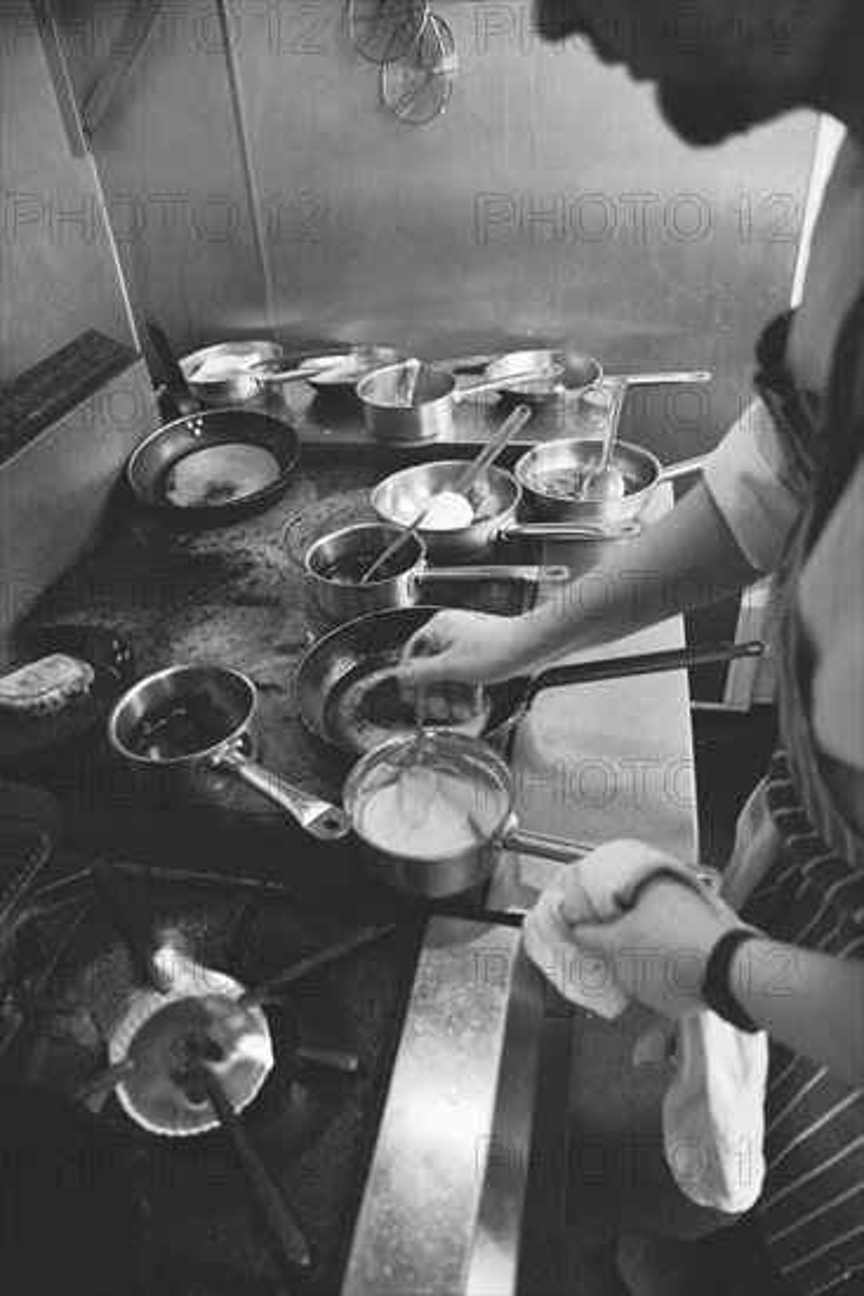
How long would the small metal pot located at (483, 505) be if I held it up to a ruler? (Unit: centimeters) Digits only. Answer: 35.0
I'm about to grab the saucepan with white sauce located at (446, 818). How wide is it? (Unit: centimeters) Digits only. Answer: 14.3
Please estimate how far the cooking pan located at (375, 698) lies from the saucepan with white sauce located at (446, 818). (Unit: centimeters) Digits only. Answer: 24.4
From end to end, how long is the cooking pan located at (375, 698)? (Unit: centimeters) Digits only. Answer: 49.2
